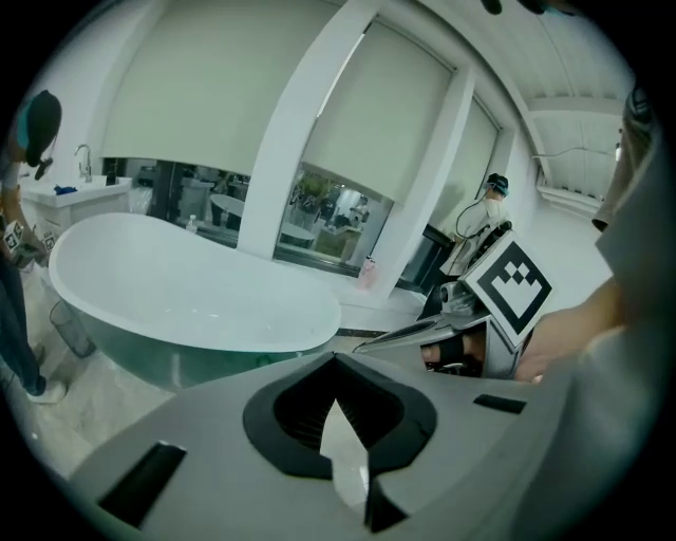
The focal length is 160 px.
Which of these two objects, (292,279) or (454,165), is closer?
(292,279)

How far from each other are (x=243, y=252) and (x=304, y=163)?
63.1cm

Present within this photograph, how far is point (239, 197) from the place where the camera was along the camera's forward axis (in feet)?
3.43

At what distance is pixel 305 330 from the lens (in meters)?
0.79

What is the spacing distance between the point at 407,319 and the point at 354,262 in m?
0.73

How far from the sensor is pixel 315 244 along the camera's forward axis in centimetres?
130.9

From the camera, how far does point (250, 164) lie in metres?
0.74

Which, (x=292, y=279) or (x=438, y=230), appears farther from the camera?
(x=438, y=230)

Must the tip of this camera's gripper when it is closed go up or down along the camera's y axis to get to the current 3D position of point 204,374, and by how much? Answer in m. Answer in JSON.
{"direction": "down", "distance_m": 0.277}

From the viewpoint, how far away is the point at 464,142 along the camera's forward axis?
938mm

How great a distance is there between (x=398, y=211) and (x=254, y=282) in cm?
111.6

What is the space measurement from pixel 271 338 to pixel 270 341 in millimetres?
20

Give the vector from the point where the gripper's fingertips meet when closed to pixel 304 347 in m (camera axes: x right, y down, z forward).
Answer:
(-0.114, 0.183, 0.352)

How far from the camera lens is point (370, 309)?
121.9 centimetres

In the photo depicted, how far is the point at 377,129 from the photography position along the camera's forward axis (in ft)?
2.67

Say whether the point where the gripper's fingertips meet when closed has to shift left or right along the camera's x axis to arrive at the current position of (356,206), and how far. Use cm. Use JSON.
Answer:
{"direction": "right", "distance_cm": 13.3}

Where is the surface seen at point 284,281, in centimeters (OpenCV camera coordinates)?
(-30.7, 6.0, 87.2)

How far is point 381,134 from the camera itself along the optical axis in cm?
83.4

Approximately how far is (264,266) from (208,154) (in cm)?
75.7

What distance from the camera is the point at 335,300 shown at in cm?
78.3

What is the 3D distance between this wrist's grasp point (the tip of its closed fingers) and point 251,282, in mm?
863

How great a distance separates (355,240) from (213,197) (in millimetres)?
1212

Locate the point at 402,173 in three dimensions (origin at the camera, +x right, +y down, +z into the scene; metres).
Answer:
(0.448, -0.683, 0.978)

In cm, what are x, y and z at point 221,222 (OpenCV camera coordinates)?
(-95.5, -39.5, 109.6)

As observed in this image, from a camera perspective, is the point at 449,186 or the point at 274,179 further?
the point at 449,186
